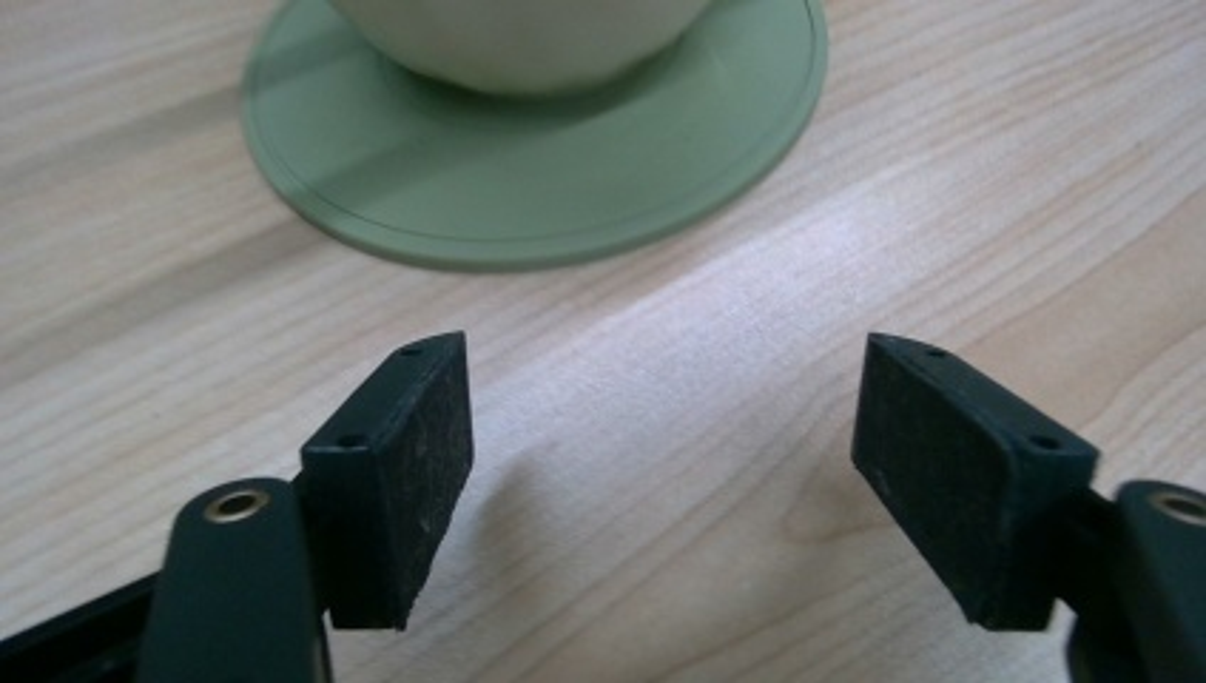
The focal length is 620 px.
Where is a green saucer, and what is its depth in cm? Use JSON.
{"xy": [453, 177], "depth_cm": 14.5}
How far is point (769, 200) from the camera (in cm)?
14.1
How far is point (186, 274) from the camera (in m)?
0.141
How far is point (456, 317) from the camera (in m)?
0.131
